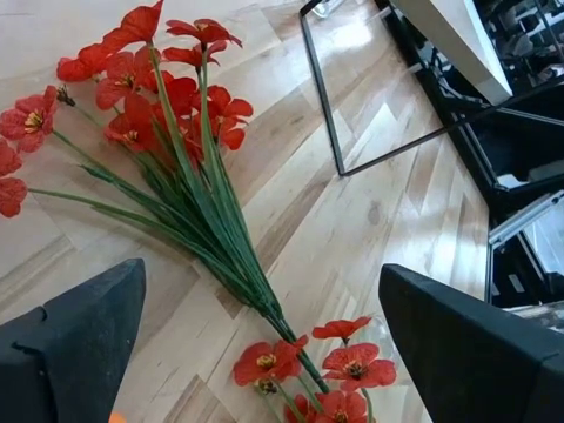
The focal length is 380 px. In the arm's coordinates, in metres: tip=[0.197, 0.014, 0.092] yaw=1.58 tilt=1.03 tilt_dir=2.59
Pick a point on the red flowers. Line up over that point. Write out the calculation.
Red flowers: at (162, 112)
Spot straight below the gripper: (109, 330)
Offset right in the image ~ -0.007 m, after correcting for the viewing angle (in raw pixels, the point is right of the landing spot)
Offset up in the image ~ 0.100 m
Image right, in the arm's axes = (cos(yaw), sin(yaw)) = (cos(1.58), sin(1.58)) = (-0.009, 1.000)
Image up, in the arm's axes = (-sin(yaw), cos(yaw)) = (-1.000, -0.009)
Move = offset right * image right + offset up * image up = -0.007 * (-0.009, 1.000) + 0.100 * (-1.000, -0.009) = (-0.100, -0.008) m
New position = tip + move = (0.197, 0.014) + (-0.100, -0.008) = (0.097, 0.006) m
Length of the move = sqrt((-0.100)**2 + (-0.008)**2) = 0.100 m
Lined up before moving (within 0.02 m)? 0.100 >= 0.02, so no
